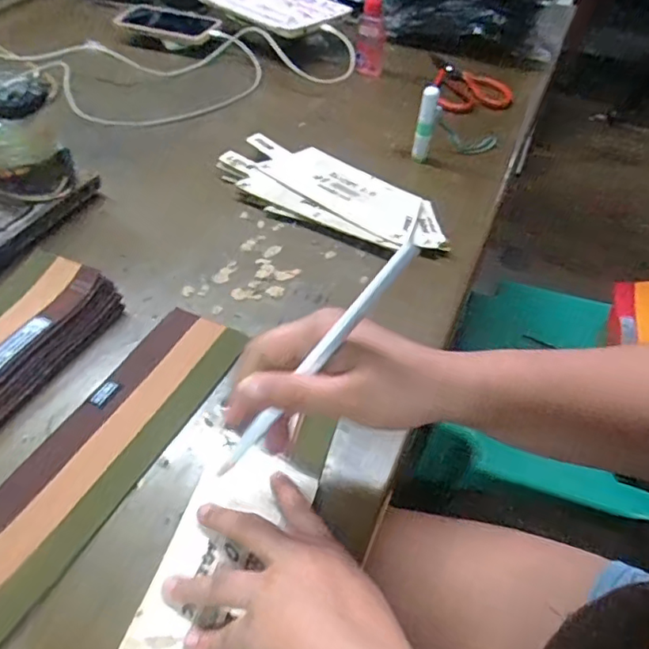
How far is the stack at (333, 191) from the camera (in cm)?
59.2
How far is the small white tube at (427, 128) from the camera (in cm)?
63.6
